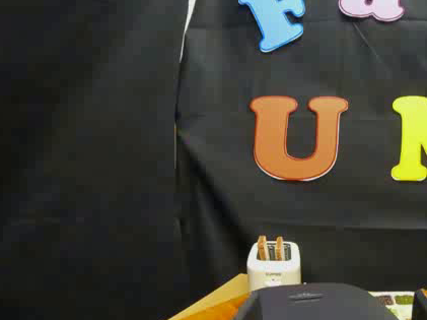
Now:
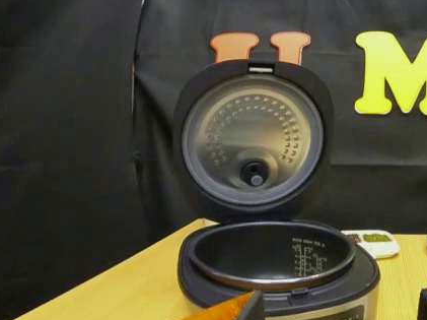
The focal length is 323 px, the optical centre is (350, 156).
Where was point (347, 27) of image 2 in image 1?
[383, 91]
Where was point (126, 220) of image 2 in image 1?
[168, 270]
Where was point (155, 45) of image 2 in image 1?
[195, 103]
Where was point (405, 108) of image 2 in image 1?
out of view
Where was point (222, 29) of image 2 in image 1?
[261, 92]
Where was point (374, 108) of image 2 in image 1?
[410, 175]
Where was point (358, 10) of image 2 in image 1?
[394, 72]
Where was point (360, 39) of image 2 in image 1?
[397, 104]
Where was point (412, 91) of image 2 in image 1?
out of view
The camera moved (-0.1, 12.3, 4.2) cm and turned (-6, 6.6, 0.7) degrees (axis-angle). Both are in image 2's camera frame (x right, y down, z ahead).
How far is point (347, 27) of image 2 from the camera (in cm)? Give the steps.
In image 1: (383, 91)
Lens distortion: too large to triangulate
Depth ≈ 97.7 cm
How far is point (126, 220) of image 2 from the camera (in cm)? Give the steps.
In image 1: (168, 270)
Lens distortion: too large to triangulate
Depth ≈ 83.7 cm
